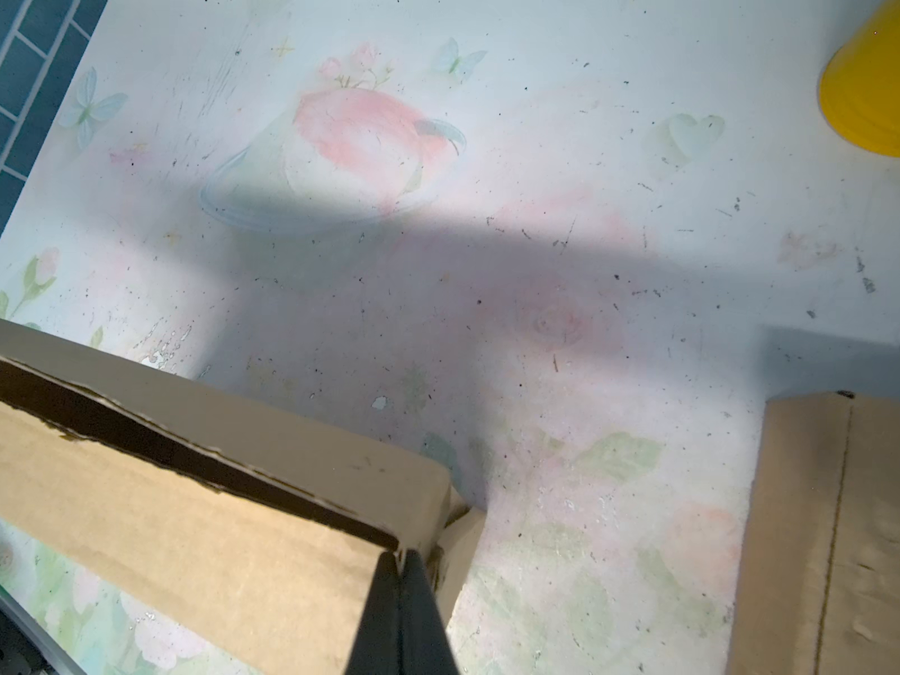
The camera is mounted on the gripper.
Q1. how far in front of the tool tip is the cardboard at (x=830, y=603), along the approach
[m]
A1. about 0.040 m

Q2. Does the cardboard at (x=830, y=603) appear on the left or right relative to the tool tip?
A2. right

